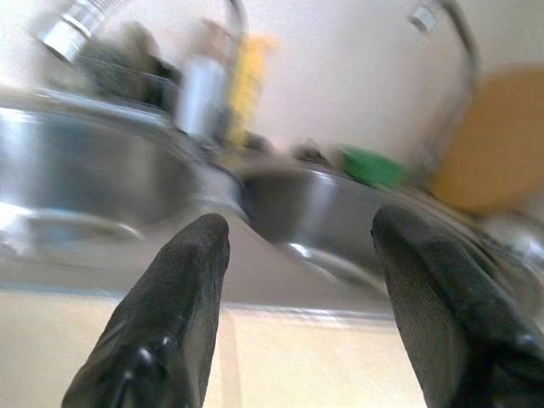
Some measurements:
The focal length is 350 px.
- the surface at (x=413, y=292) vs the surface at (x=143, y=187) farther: The surface at (x=143, y=187).
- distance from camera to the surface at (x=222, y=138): 21.2 inches.
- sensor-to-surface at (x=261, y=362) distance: 7.3 inches.
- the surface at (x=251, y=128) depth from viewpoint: 25.9 inches.
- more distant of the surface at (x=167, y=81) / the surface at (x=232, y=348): The surface at (x=167, y=81).
